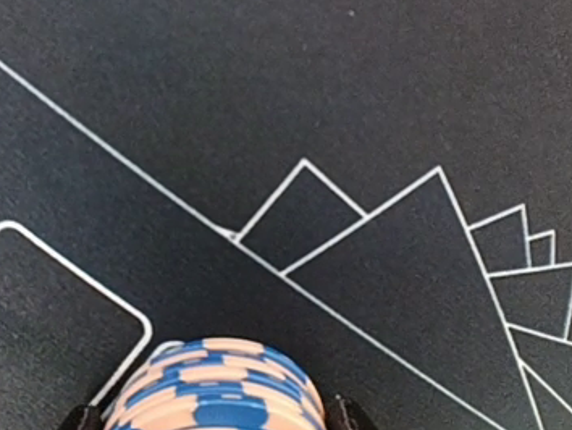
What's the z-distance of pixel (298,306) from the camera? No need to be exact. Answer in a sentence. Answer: Pixel (298,306) sits 99 mm from the camera.
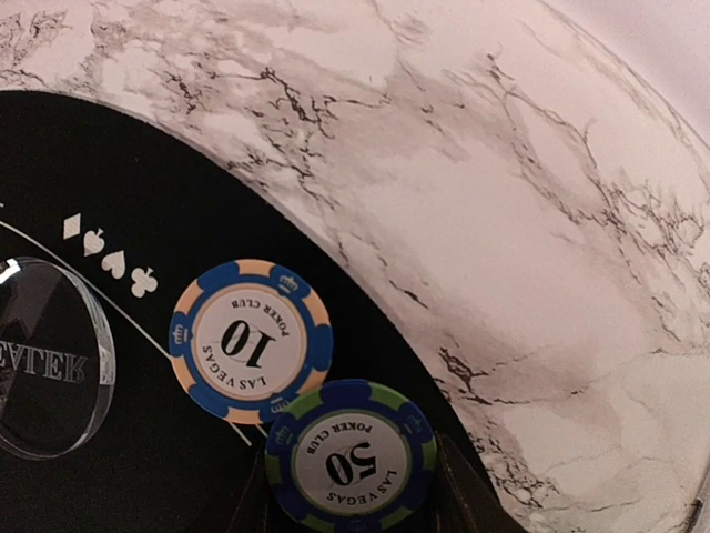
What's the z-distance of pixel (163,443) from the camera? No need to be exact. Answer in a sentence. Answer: Pixel (163,443) sits 91 mm from the camera.
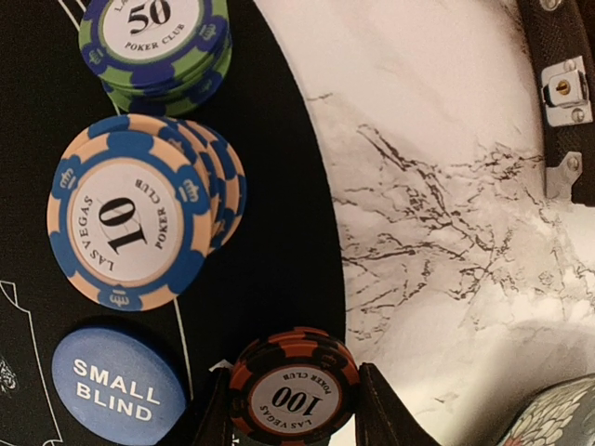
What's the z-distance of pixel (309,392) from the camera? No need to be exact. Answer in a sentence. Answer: Pixel (309,392) sits 82 mm from the camera.
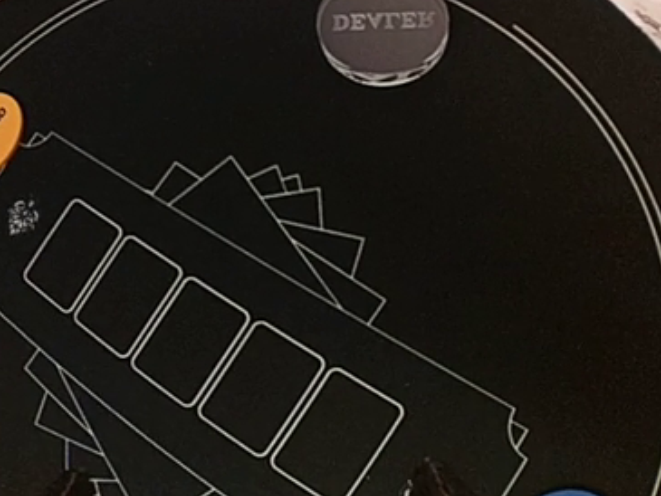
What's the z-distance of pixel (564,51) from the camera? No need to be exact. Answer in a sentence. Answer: Pixel (564,51) sits 260 mm from the camera.
